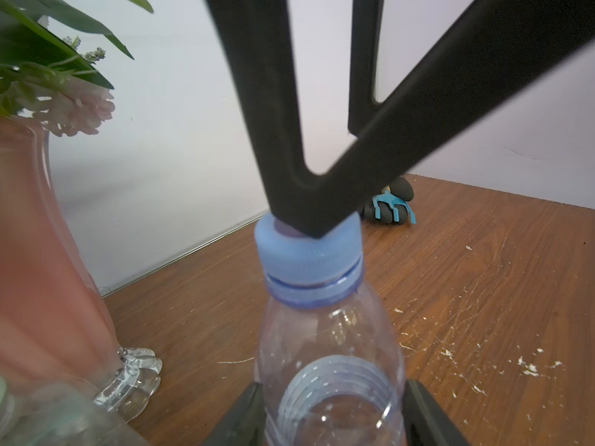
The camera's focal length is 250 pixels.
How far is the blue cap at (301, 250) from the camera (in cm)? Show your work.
Real size ≈ 3.0 cm
Edges: (258, 250), (362, 250)
Size in pixels = 362 - 258 = 104 px
Distance from the camera = focal length * real size / size in pixels = 250 * 3.0 / 104 = 7.2 cm
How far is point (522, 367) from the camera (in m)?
0.236
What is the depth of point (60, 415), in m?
0.112
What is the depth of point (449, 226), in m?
0.439
